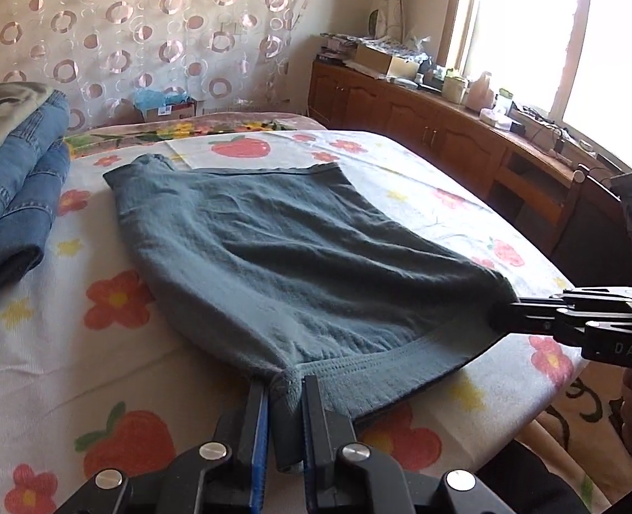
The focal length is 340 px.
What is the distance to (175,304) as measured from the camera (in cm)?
17.3

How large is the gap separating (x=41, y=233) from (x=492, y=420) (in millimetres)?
331

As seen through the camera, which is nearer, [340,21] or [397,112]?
[397,112]

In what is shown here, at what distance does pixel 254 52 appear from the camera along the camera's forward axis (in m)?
1.862

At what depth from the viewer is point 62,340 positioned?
16.0 cm

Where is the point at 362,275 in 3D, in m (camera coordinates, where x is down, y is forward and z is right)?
(0.011, 0.204, 0.028)

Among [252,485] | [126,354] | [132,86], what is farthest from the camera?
[132,86]

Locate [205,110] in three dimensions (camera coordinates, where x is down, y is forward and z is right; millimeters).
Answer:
(-946, 1940, -661)

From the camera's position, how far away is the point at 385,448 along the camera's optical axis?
15.2cm

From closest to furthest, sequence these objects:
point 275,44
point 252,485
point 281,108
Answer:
1. point 252,485
2. point 275,44
3. point 281,108

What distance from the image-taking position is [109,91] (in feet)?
5.126

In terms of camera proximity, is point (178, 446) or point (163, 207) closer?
point (178, 446)

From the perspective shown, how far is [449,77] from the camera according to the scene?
5.347 ft

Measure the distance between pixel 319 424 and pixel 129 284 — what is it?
0.591 ft

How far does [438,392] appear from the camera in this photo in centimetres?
18.5

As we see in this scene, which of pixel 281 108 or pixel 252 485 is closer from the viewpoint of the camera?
pixel 252 485

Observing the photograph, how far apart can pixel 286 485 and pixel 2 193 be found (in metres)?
0.284

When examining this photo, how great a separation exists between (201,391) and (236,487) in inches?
4.28

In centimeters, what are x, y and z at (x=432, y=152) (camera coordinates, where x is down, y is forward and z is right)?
(-52.2, 155.3, 57.0)

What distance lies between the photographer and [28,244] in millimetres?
172

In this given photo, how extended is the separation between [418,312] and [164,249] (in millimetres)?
163

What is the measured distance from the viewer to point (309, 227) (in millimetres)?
252

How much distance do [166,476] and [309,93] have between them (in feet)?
8.182
